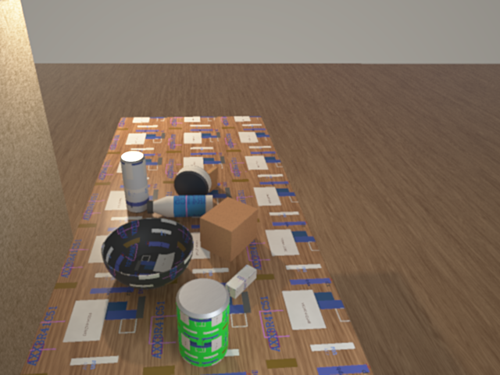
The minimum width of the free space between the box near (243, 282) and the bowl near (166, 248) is 74mm.
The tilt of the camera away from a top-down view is 59 degrees.
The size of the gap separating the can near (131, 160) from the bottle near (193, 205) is 7mm.
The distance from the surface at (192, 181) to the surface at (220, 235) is 203mm.
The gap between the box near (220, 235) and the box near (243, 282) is 42mm.
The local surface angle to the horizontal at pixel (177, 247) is 51 degrees.
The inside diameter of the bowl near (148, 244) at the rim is 159mm.
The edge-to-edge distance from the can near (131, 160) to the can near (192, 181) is 62mm.
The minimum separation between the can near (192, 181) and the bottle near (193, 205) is 17mm.
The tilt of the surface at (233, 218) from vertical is 90 degrees.
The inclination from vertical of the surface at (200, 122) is 90 degrees.
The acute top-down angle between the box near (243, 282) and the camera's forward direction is 33 degrees.
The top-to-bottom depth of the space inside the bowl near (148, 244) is 61mm.
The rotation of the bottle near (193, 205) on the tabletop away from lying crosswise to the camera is 7 degrees.
